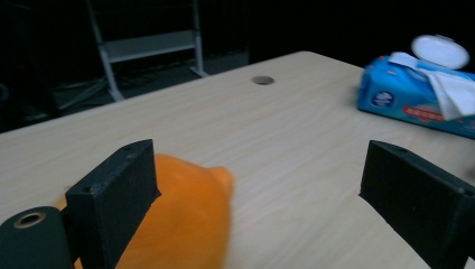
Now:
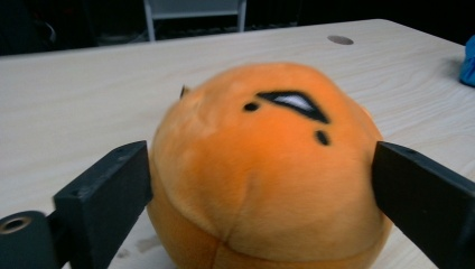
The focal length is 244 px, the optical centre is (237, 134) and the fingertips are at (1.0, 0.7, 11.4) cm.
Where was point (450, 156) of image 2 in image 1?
[334, 185]
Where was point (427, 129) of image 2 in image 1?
[320, 162]
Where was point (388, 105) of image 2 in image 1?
[291, 144]
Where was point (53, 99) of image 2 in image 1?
out of view
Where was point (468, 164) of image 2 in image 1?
[347, 190]
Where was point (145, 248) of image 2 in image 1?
out of view
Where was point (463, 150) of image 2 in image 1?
[346, 178]
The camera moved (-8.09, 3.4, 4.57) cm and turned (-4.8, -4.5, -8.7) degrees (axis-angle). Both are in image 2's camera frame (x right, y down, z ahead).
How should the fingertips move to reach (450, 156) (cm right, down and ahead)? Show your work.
Match in image 1: (334, 185)
Lens distortion: small
Without the rotation = (334, 185) rotated by (4.8, 4.5, 8.7) degrees = (347, 181)
Shift in x = 347 − 450 = -103 px
Pixels from centre = 347 − 237 = 110 px
Depth = (focal length × move right − pixels from centre × move ahead) ÷ shift = (244 × (-8.09) − 110 × 4.57) ÷ (-103) = (-1973.96 − 502.7) ÷ (-103) = -2476.66 ÷ (-103) = 24.0 cm
Right of the camera ≈ 21.2 cm
Down from the camera ≈ 2.2 cm
Offset = (right, down, depth) − fingertips = (21.2, 2.2, 24.0) − (1.0, 0.7, 11.4) = (20.2, 1.5, 12.6) cm
Would the fingertips close on that exact spot? no
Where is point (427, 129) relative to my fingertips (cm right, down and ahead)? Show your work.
Match in image 1: (320, 162)
Lens distortion: small
Without the rotation = (320, 162) rotated by (4.8, 4.5, 8.7) degrees = (337, 156)
Shift in x = 337 − 427 = -90 px
Pixels from centre = 337 − 237 = 100 px
Depth = (focal length × move right − pixels from centre × move ahead) ÷ shift = (244 × (-8.09) − 100 × 4.57) ÷ (-90) = (-1973.96 − 457) ÷ (-90) = -2430.96 ÷ (-90) = 27.0 cm
Right of the camera ≈ 21.3 cm
Down from the camera ≈ -0.6 cm
Offset = (right, down, depth) − fingertips = (21.3, -0.6, 27.0) − (1.0, 0.7, 11.4) = (20.3, -1.3, 15.6) cm
Would the fingertips close on that exact spot? no
